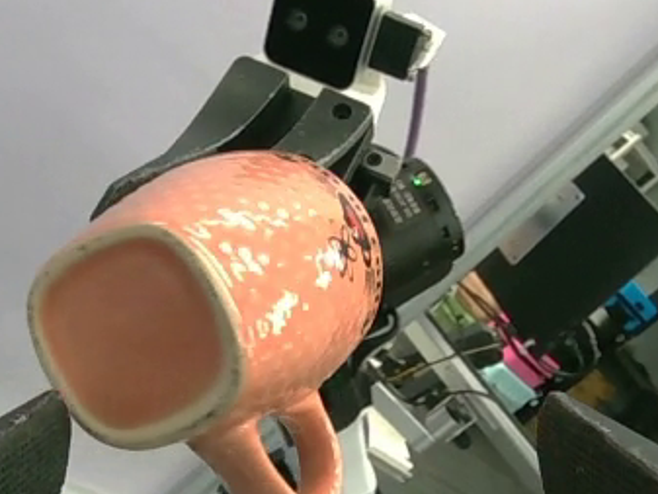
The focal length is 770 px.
In the actual world, the point at [18, 252] is how far from the point at [194, 8]? No need to be exact.
=> Approximately 279 millimeters.
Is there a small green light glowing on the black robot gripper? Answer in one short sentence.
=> Yes, a small green light is glowing on it.
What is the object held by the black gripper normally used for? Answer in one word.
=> Drinking
Q: distance between the mug at [209, 297] and the point at [571, 336]? No need to be exact.
=> Approximately 832 millimeters.
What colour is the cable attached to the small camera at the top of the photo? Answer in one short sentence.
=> The cable is purple.
Now find how far the point at [67, 94] is from the point at [403, 420]. No need to be exact.
=> Approximately 549 millimeters.
